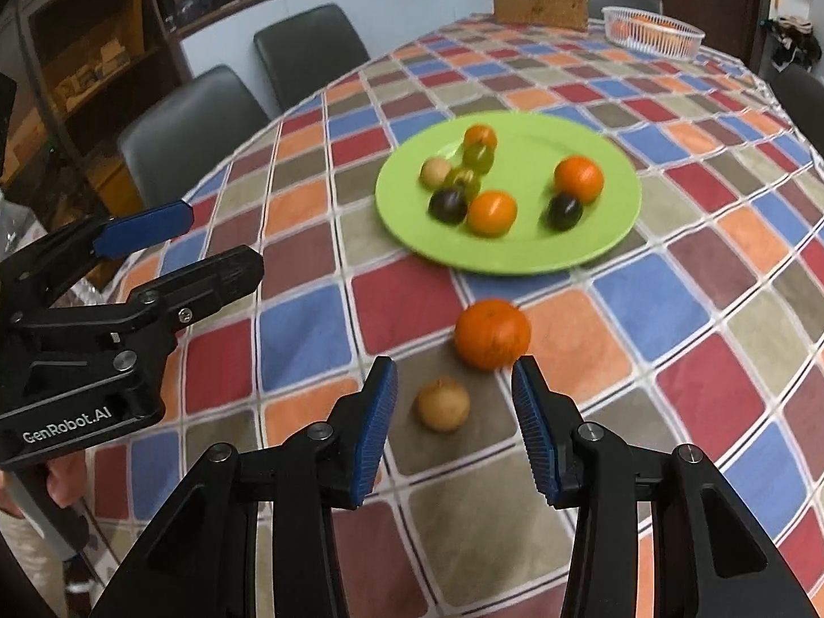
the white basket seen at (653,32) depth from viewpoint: 0.54 metres.
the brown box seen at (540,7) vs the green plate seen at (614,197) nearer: The green plate.
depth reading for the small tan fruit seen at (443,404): 0.16 metres.
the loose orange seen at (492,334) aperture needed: 0.04 metres.
